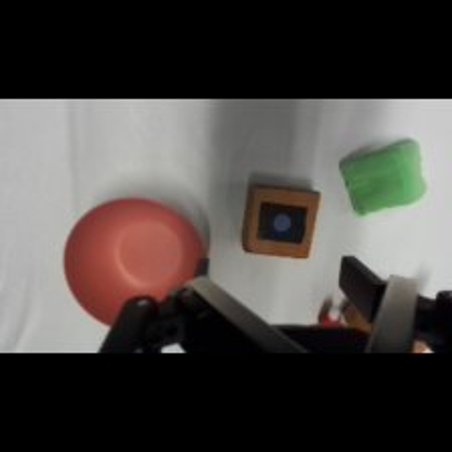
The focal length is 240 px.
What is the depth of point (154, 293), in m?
0.360
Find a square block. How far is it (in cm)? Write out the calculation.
Pixel: (279, 222)
Endpoints: (244, 218), (314, 226)
Size in pixels = √((314 - 244)² + (226 - 218)²) = 70 px
Real size ≈ 9.0 cm
Depth = focal length × real size / size in pixels = 240 × 9.0 / 70 = 30.9 cm
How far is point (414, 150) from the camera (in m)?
0.294
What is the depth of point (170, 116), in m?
0.316
